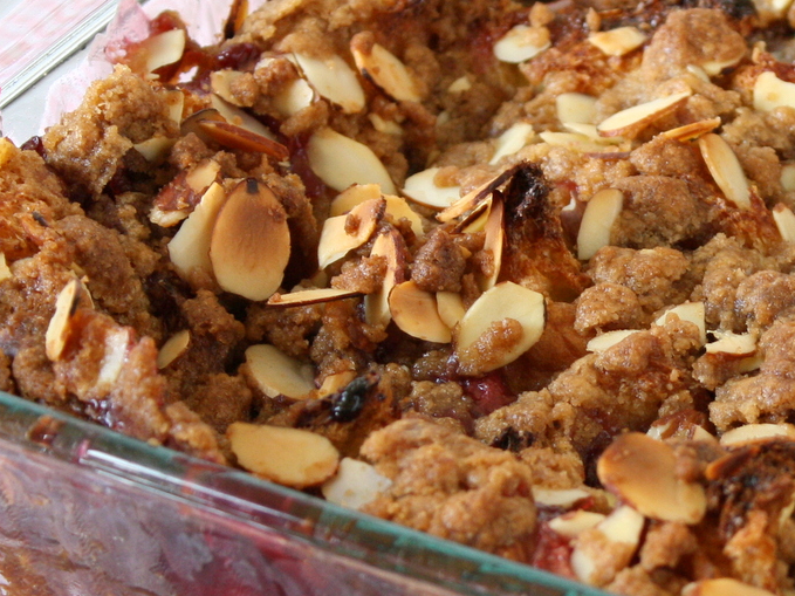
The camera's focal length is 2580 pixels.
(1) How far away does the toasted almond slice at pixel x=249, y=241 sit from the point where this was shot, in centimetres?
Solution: 36.2
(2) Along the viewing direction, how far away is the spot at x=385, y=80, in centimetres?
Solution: 39.8
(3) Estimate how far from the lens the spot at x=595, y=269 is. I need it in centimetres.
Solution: 36.9
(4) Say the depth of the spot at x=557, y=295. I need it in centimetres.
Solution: 36.9
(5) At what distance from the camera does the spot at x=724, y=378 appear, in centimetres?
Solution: 35.6
